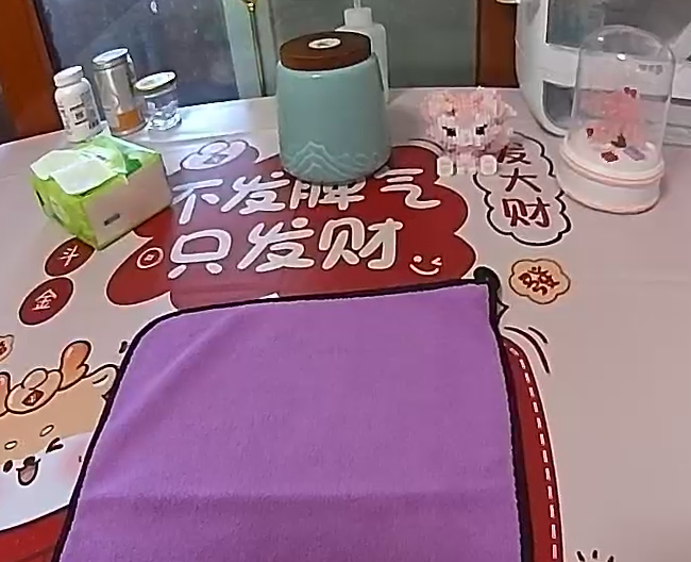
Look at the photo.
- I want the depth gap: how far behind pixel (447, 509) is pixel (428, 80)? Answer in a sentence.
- The gap is 21.3 inches.
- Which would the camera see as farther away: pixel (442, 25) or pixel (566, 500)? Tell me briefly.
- Farther: pixel (442, 25)
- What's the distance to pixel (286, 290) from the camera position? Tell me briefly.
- 21.3 inches.
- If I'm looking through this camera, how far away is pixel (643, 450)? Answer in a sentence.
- It's roughly 15.0 inches from the lens.
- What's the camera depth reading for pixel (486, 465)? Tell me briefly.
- Around 15.0 inches.
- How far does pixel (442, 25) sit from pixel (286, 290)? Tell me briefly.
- Somewhere around 19.9 inches.
